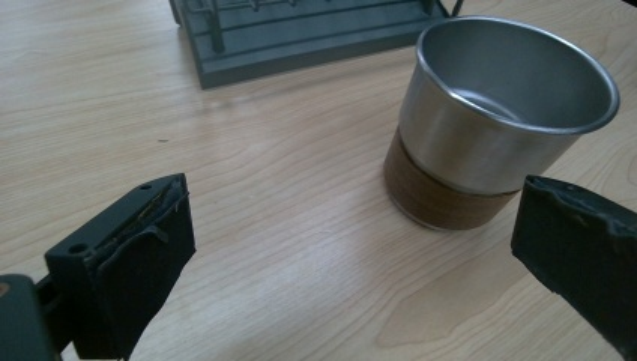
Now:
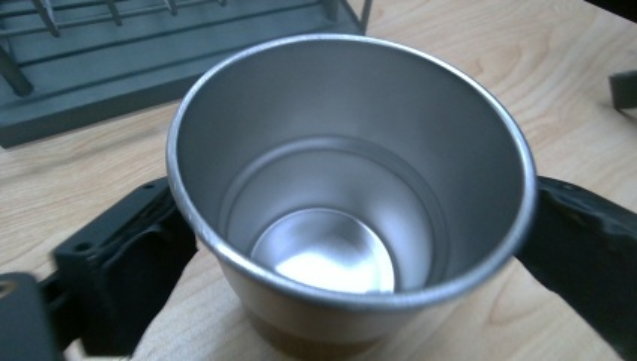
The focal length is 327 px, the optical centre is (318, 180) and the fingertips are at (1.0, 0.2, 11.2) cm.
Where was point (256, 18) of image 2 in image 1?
[367, 9]
